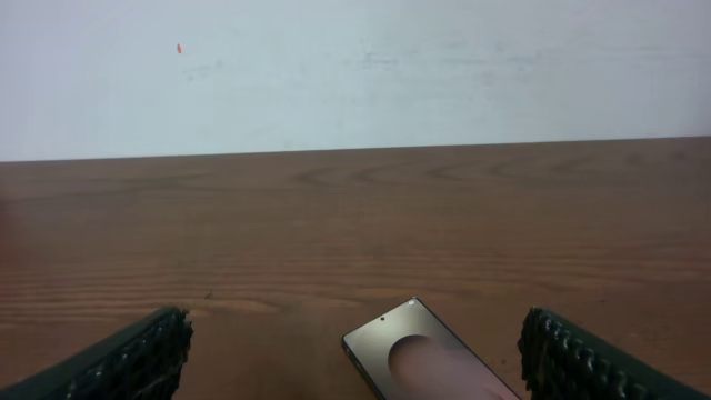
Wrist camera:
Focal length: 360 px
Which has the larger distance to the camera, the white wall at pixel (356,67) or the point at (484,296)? the white wall at pixel (356,67)
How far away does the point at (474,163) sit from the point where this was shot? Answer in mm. 564 mm
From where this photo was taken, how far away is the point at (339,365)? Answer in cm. 26.7 cm
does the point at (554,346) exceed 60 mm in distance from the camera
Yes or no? yes
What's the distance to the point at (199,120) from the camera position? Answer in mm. 564 mm
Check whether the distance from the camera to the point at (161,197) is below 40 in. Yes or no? yes
